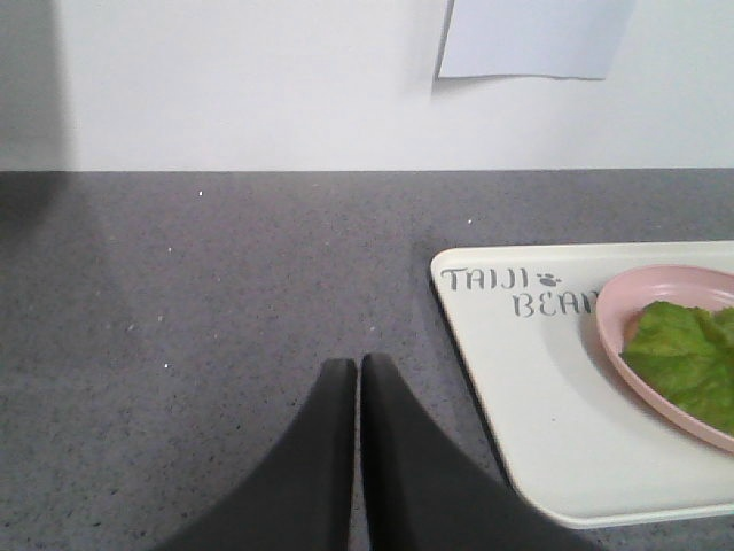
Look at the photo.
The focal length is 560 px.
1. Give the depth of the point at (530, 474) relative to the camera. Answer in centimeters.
34.3 cm
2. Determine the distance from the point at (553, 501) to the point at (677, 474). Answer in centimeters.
8.4 cm
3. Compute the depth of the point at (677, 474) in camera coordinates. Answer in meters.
0.348 m
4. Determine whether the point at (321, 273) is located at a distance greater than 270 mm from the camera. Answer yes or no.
yes
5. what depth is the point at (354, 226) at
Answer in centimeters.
57.4 cm
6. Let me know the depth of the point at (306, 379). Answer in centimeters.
39.9 cm
